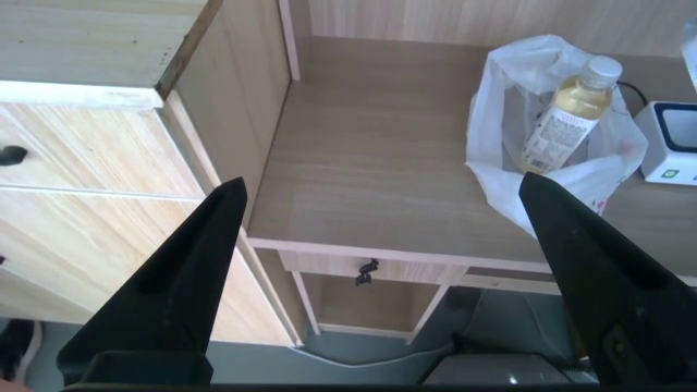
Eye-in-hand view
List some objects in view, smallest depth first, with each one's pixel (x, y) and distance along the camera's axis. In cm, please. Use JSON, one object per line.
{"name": "wooden drawer cabinet", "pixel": [66, 147], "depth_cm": 33.8}
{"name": "plastic bottle", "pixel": [582, 99], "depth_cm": 44.3}
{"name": "white electronic device", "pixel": [670, 129], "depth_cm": 52.9}
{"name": "wooden drawer cabinet", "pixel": [80, 248], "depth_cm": 54.8}
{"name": "wooden drawer cabinet", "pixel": [306, 262], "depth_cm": 57.7}
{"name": "white plastic bag", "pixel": [520, 80], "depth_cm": 61.4}
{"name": "wooden drawer cabinet", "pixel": [20, 297], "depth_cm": 91.0}

